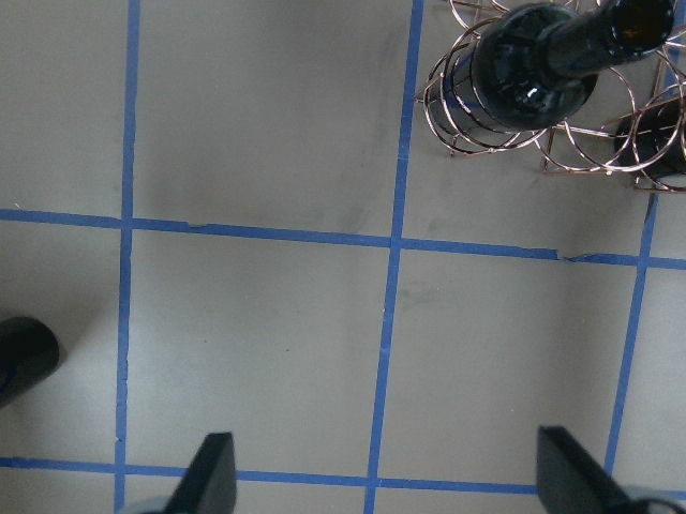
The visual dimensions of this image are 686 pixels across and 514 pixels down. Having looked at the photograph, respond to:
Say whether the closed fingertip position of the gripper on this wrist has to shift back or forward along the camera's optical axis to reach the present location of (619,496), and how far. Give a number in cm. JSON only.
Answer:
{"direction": "back", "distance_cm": 5.0}

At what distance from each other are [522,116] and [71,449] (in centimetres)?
49.1

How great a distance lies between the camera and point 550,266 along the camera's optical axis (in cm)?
46.6

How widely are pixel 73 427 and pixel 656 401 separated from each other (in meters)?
0.568

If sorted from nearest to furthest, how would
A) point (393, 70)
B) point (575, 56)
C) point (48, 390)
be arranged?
point (575, 56) < point (393, 70) < point (48, 390)

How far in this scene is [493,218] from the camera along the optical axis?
1.502ft

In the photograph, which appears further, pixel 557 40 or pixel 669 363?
pixel 669 363

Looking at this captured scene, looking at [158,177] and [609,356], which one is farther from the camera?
[609,356]

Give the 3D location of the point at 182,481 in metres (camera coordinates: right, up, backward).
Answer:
(-0.040, -0.054, -0.117)

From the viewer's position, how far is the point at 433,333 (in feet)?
1.544

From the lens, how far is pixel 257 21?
42.6 centimetres

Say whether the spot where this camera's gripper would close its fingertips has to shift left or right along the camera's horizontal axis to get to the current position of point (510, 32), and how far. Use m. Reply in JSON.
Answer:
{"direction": "right", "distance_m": 0.075}

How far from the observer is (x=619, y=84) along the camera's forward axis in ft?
1.454

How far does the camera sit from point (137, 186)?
0.441 meters

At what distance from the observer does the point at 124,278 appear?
0.452m

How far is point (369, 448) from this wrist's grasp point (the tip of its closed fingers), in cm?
35.0

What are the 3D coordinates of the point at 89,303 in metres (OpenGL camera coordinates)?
(-0.239, -0.046, -0.454)

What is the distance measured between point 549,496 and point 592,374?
39.4cm

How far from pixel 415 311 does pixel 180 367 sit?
227 millimetres

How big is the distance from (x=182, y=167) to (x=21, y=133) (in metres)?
0.142

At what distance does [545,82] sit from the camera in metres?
0.256

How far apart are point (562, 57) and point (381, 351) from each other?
31.1cm

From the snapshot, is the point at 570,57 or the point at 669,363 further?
the point at 669,363

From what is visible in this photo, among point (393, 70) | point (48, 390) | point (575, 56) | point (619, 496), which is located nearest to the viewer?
point (619, 496)

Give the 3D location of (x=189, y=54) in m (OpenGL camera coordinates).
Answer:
(-0.138, 0.173, -0.427)

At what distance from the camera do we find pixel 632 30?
0.193 m

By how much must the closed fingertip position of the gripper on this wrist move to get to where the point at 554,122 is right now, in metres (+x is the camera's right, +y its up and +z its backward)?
(0.106, 0.135, -0.123)
